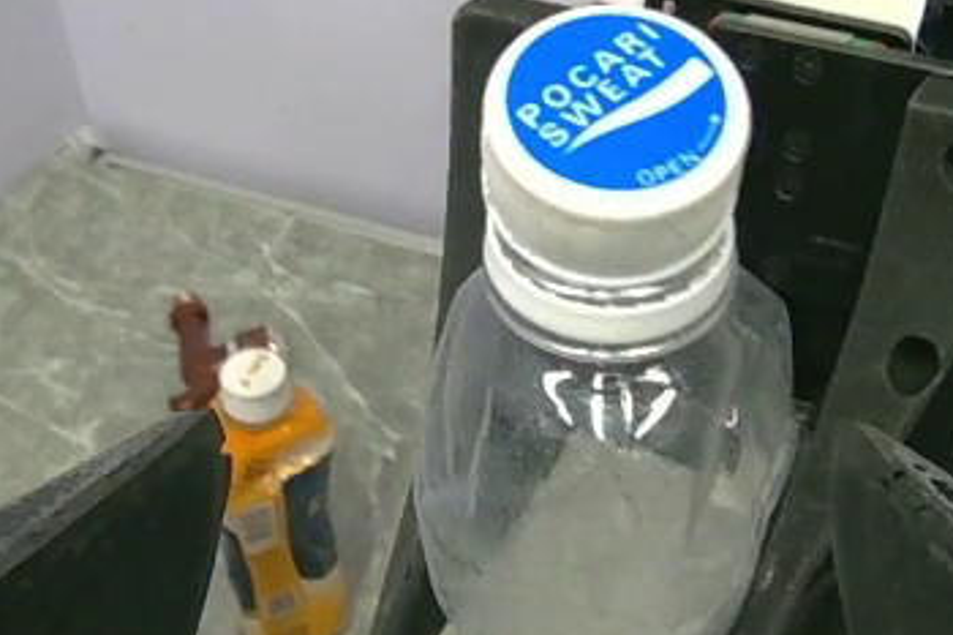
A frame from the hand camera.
**Question:** What width must the gripper clear to close on the cap near 614,107? Tell me briefly.
**Answer:** Around 2.8 cm, I'd say.

**Question:** Which would the camera see as farther away: the orange bottle near 284,565 or the cap near 614,107? Tell me briefly.
**Answer:** It would be the orange bottle.

